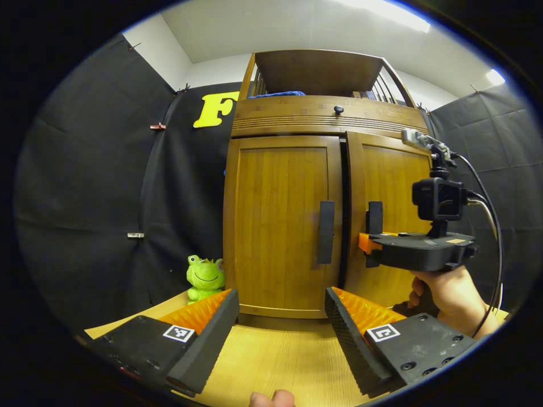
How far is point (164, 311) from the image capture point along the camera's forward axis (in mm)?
410

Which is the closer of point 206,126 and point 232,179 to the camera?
point 232,179

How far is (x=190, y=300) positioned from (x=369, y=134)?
0.800 m

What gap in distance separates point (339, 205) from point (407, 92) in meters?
0.531

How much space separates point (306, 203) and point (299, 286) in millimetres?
235

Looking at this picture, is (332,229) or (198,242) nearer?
(332,229)

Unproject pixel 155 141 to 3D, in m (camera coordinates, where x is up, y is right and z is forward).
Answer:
(0.429, -0.712, 0.883)

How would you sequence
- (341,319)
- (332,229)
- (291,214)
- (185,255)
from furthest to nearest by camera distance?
(185,255)
(291,214)
(332,229)
(341,319)

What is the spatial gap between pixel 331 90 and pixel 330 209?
83.1cm

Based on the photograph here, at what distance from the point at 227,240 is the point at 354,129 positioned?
449 mm

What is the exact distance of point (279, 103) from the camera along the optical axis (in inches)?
17.32

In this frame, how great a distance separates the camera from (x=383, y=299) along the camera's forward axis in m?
0.339

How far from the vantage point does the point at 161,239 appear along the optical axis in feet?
2.851

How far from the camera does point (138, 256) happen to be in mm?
754

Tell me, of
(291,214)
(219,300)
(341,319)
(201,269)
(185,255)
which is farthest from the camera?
(185,255)

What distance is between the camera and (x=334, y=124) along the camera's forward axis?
40.2cm

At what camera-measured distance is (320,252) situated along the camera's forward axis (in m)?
0.357

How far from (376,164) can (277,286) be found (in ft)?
1.382

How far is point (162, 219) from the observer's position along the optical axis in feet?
2.897

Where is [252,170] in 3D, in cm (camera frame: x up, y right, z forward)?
(9.1, -4.7, 43.1)

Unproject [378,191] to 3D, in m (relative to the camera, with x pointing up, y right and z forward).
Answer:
(0.032, 0.249, 0.368)

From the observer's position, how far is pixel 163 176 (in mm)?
909

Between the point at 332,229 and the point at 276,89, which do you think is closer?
the point at 332,229
